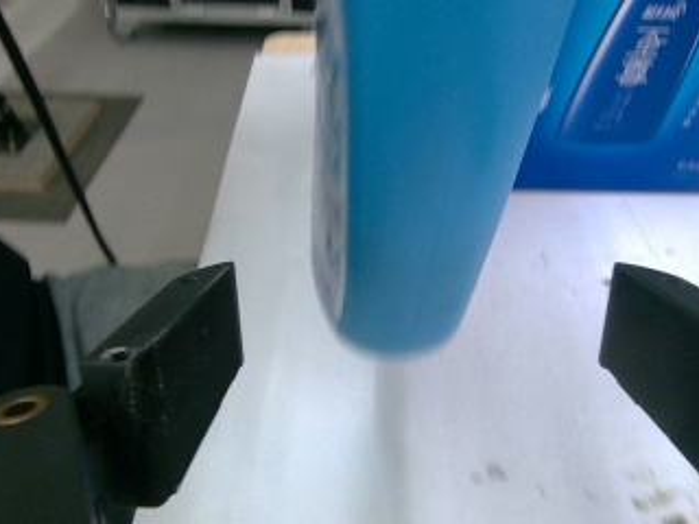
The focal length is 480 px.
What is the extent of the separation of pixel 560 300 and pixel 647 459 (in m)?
0.096

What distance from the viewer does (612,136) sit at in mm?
303

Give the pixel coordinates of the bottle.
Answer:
(429, 164)

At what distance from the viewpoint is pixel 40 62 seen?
178.9cm

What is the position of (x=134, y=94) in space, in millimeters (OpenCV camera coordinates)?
(-729, -569, 1650)

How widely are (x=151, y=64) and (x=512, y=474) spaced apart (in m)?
1.951

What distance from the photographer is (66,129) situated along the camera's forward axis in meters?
1.496

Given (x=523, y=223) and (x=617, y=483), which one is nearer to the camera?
(x=617, y=483)

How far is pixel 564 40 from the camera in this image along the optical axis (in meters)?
0.255

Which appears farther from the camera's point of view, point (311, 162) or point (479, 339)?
point (311, 162)

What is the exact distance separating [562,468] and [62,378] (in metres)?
0.336

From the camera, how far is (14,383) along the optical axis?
0.311 m

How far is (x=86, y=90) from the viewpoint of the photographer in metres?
1.668

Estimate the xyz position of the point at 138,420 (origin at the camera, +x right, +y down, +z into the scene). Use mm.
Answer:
(-29, 22, 66)

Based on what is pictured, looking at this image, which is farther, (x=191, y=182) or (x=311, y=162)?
(x=191, y=182)

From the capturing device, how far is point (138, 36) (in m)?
1.932

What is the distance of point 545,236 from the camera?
313 mm

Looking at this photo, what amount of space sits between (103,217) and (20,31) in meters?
1.243
